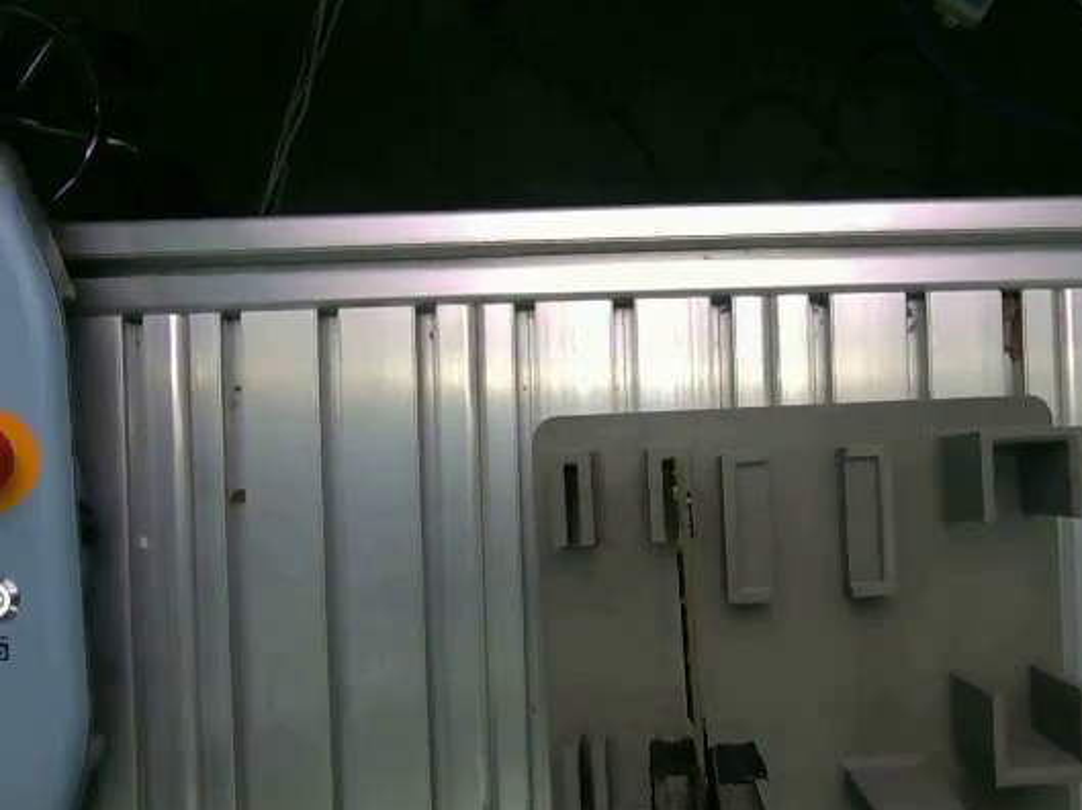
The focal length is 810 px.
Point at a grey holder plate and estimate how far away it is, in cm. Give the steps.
Pixel: (874, 628)
Edge pixels: (546, 658), (1061, 634)
Size in pixels = sqrt((1061 - 546)**2 + (658 - 634)**2) = 516 px
Real size ~ 20.7 cm
Distance from the camera = focal length * real size / size in pixels = 810 * 20.7 / 516 = 32.5 cm
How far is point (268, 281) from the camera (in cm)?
32.7
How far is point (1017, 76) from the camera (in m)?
1.152
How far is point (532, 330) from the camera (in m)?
0.334
